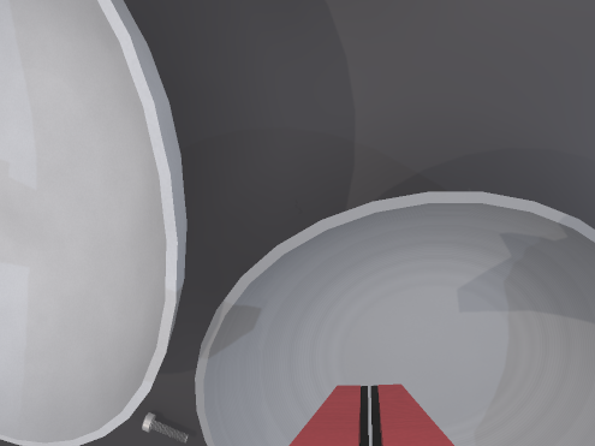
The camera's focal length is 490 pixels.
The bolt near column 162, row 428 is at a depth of 21.7 cm.
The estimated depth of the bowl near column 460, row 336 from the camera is 17.7 cm.
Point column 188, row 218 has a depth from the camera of 18.4 cm.
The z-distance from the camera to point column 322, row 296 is 17.3 cm.
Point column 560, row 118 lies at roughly 14.8 cm from the camera.
